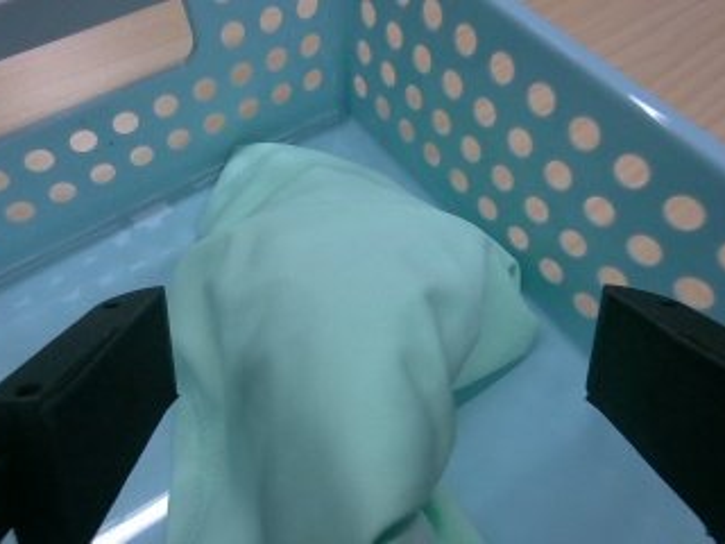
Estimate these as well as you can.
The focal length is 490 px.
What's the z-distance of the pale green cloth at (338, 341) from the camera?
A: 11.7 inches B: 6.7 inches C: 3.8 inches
C
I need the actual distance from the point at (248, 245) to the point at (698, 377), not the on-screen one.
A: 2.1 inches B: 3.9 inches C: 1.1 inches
B
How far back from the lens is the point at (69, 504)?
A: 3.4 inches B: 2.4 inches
B
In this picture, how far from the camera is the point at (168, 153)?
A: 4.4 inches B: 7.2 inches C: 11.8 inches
B
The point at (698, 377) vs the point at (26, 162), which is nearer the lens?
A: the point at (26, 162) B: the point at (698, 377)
B
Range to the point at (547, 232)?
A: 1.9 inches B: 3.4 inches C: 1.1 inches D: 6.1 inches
D
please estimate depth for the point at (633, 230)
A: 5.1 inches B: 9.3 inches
A
